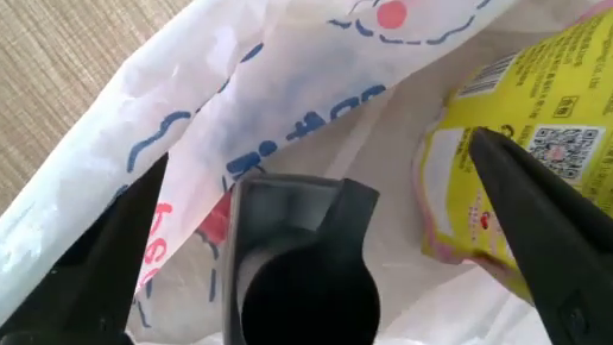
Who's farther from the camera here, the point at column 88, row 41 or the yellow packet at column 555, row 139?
The point at column 88, row 41
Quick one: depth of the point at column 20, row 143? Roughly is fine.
Around 17 centimeters
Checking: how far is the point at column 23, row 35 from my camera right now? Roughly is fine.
Around 17 centimeters
